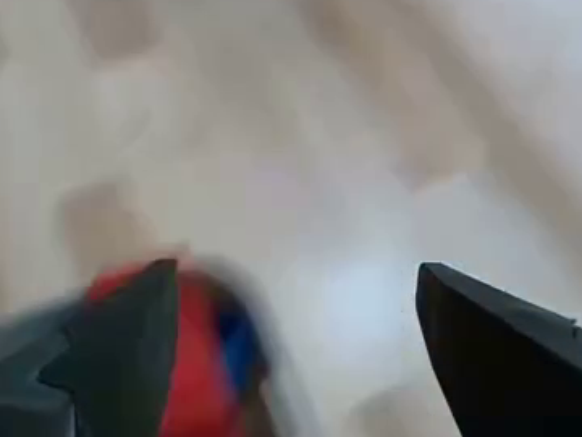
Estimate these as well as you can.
Can you tell how far the spot at (29, 191) is from the camera? Answer in cm. Round it. Just the number. Answer: 26
Work out which of the spot at (275, 319) and the spot at (149, 282) is closer to the camera. Answer: spot at (149, 282)
Tell me the distance between the spot at (149, 282) and the spot at (29, 118). Answer in cm. Round it. Just the number. Answer: 23
What's the camera depth reading for the spot at (29, 118)? Answer in cm. Round it. Just the number. Answer: 28
does the spot at (54, 290) sit further than 57 centimeters away from the lens
Answer yes or no. Answer: no
